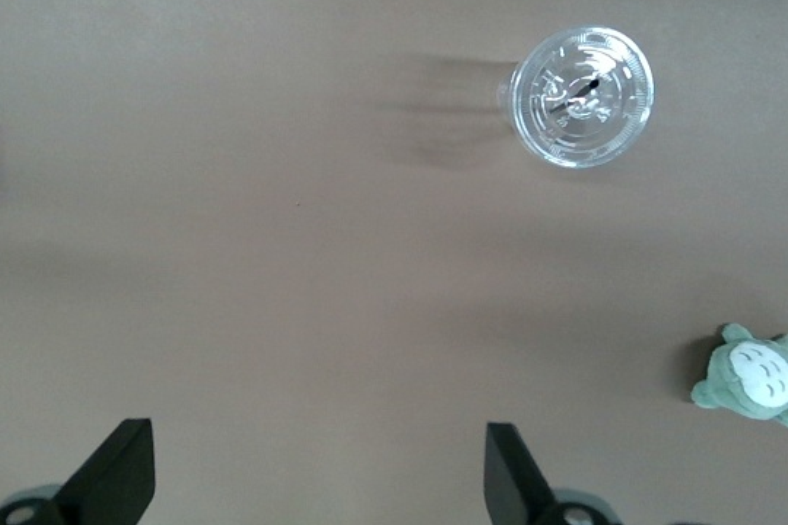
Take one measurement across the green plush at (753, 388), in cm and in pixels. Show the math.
Real span ≈ 7.7 cm
Edge pixels: (747, 416), (765, 339)
Apparent span = sqrt((765 - 747)^2 + (416 - 339)^2) = 79 px
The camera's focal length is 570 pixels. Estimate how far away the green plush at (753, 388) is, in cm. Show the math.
Depth = focal length * real span / apparent span = 570 * 7.7 / 79 = 55.6 cm
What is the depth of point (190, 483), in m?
0.64
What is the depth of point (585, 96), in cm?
39.3
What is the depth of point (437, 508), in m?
0.65
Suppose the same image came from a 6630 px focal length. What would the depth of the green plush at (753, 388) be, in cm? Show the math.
Depth = focal length * real span / apparent span = 6630 * 7.7 / 79 = 646.2 cm
